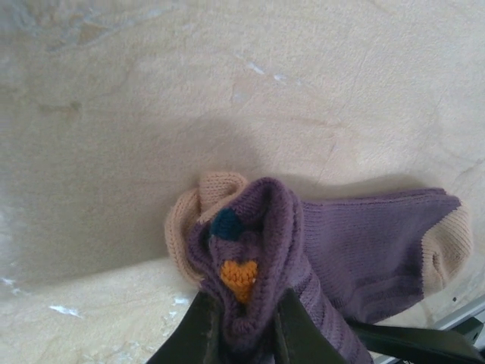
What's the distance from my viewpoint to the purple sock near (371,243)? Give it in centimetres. 14.9 centimetres from the camera.
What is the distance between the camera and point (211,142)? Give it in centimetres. Depth: 9.4 centimetres.
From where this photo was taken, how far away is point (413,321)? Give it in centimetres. It's roughly 23.3 centimetres from the lens.
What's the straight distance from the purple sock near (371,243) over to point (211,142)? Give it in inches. Looks like 4.1 inches.
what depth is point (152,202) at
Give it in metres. Looks like 0.093 metres.
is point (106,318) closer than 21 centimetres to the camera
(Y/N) Y
